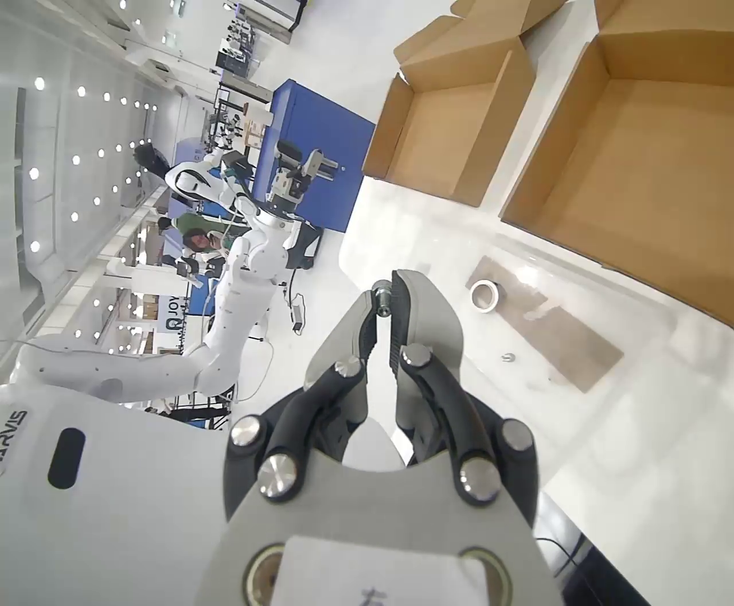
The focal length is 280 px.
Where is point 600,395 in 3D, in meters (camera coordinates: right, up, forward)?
(0.243, -0.120, 0.293)

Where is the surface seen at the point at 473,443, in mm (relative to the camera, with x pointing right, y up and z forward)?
(23, -37, 64)

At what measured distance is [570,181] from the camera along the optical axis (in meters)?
0.34

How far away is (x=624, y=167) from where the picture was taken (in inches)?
11.63

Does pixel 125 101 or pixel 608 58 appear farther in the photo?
pixel 125 101

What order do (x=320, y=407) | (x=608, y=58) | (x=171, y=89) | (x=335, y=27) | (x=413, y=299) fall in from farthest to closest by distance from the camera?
1. (x=171, y=89)
2. (x=335, y=27)
3. (x=608, y=58)
4. (x=413, y=299)
5. (x=320, y=407)

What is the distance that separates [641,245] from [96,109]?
23.427ft

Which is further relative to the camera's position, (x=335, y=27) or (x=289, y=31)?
(x=289, y=31)

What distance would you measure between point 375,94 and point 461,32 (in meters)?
2.00

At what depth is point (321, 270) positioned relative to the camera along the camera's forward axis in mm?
2570

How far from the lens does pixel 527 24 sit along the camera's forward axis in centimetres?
34.7

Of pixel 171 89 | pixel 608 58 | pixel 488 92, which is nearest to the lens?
pixel 608 58

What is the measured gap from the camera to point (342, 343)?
0.323 feet

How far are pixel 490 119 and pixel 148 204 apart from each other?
275.41 inches

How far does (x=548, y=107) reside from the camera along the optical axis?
0.38m

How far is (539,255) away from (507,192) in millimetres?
113

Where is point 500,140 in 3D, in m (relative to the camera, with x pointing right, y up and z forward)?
(0.184, 0.219, 0.410)

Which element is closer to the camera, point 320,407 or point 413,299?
point 320,407

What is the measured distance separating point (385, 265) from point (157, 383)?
0.53 meters

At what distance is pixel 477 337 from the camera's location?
420 millimetres

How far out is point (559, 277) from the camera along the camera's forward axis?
0.34 metres

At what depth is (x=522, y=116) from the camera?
1.331ft

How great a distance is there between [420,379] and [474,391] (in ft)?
1.24
